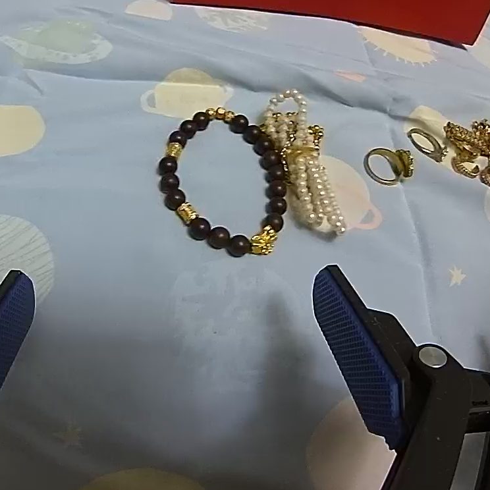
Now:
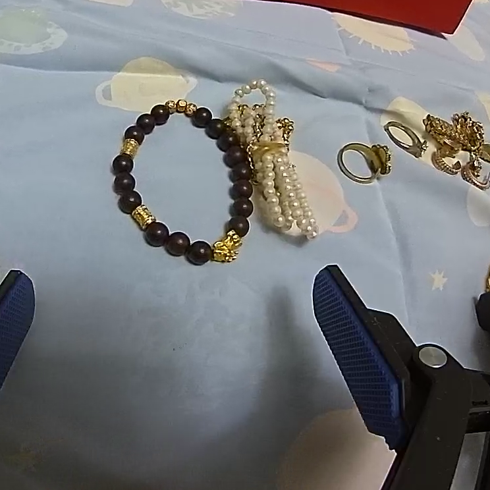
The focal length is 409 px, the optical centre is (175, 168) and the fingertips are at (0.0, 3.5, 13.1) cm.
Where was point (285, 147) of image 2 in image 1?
[316, 151]
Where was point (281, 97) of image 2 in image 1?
[312, 106]
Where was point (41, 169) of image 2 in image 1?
[91, 169]
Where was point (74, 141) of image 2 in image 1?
[121, 145]
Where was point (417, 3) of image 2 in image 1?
[438, 16]
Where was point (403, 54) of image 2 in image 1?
[425, 65]
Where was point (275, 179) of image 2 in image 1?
[307, 180]
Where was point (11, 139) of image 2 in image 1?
[61, 142]
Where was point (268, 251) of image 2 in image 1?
[301, 245]
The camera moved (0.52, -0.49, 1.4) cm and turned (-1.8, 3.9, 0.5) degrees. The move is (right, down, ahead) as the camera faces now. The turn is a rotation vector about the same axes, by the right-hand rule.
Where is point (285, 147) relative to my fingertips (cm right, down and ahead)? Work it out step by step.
Match in image 1: (316, 151)
Lens distortion: small
Corrected for the turn = (316, 151) rotated by (1.8, -3.9, -0.5) degrees = (286, 138)
Disparity in y = 138 - 147 = -9 px, too small to triangulate
Depth by eye ~ 15.9 cm
Right of the camera = (x - centre x) * depth / focal length = (285 - 175) * 15.9 / 409 = 4.3 cm
Down from the camera = (y - centre y) * depth / focal length = (147 - 168) * 15.9 / 409 = -0.8 cm
Offset = (right, down, depth) - fingertips = (4.3, -0.8, 15.9) - (0.0, 3.5, 13.1) = (4.3, -4.3, 2.8) cm
Between the fingers? no
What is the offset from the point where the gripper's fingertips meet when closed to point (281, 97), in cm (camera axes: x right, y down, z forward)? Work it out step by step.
Match in image 1: (312, 106)
Lens distortion: small
Corrected for the turn = (312, 106) rotated by (1.8, -3.9, -0.5) degrees = (282, 93)
Disparity in y = 93 - 97 = -4 px, too small to triangulate
Depth by eye ~ 19.0 cm
Right of the camera ~ 5.1 cm
Down from the camera ~ -3.4 cm
Offset = (right, down, depth) - fingertips = (5.1, -3.4, 19.0) - (0.0, 3.5, 13.1) = (5.1, -6.9, 5.9) cm
Between the fingers? no
